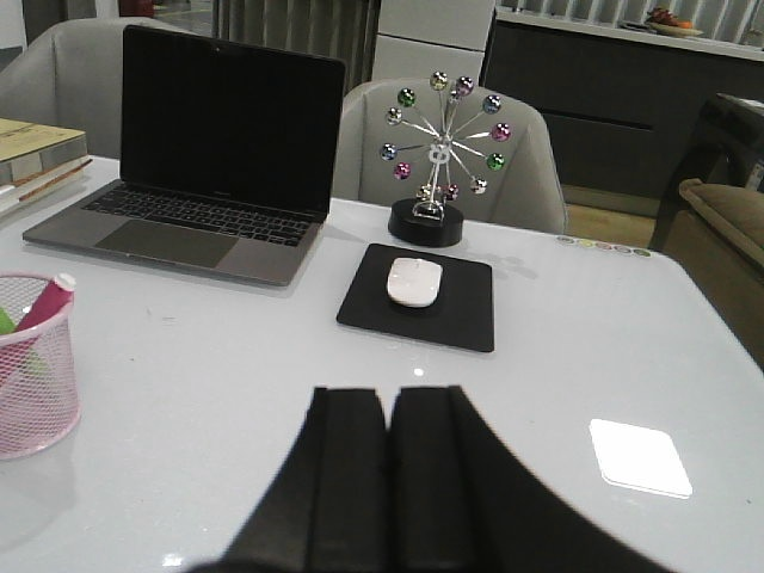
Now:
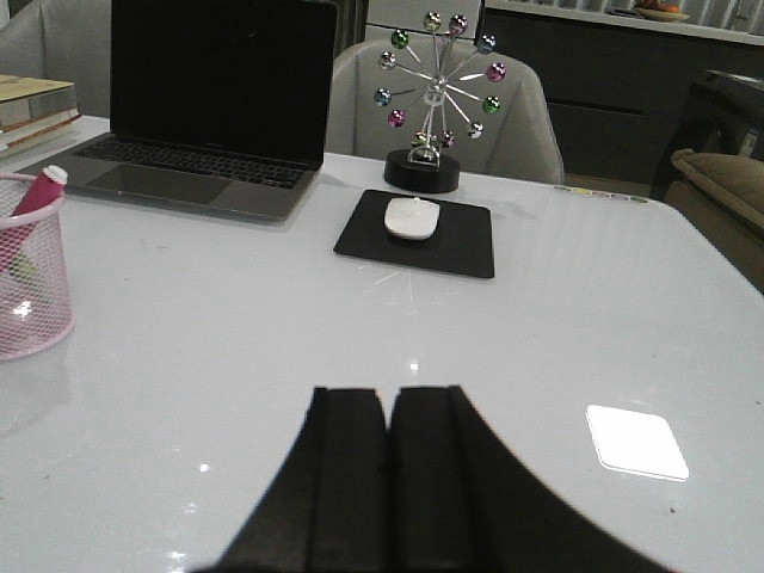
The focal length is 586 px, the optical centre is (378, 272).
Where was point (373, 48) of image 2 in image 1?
[382, 88]
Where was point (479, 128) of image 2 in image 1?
[483, 184]
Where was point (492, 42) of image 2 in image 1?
[497, 101]
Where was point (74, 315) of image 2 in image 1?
[81, 402]
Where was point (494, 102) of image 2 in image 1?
[499, 159]
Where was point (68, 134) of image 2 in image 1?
[78, 180]
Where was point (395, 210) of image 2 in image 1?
[397, 275]
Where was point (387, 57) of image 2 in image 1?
[393, 114]
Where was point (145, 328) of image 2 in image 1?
[149, 417]
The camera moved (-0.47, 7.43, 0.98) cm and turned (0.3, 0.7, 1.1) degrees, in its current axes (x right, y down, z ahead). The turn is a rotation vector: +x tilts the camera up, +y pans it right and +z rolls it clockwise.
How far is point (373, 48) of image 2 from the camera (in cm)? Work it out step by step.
Match in image 1: (382, 88)
Lens distortion: small
Without the rotation = (382, 88) rotated by (-0.3, -0.7, -1.1) degrees = (371, 91)
Shift in y = 91 - 48 = 43 px
Pixels from centre = 91 - 272 = -181 px
Depth = (focal length * move down - pixels from centre * move ahead) / shift = (586 * 7.43 - (-181) * 0.98) / 43 = (4353.98 - (-177.38)) / 43 = 4531.36 / 43 = 105.4 cm
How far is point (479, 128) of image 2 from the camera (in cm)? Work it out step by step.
Match in image 1: (483, 184)
Lens distortion: small
Without the rotation = (483, 184) rotated by (-0.3, -0.7, -1.1) degrees = (474, 185)
Shift in y = 185 - 128 = 57 px
Pixels from centre = 185 - 272 = -87 px
Depth = (focal length * move down - pixels from centre * move ahead) / shift = (586 * 7.43 - (-87) * 0.98) / 57 = (4353.98 - (-85.26)) / 57 = 4439.24 / 57 = 77.9 cm
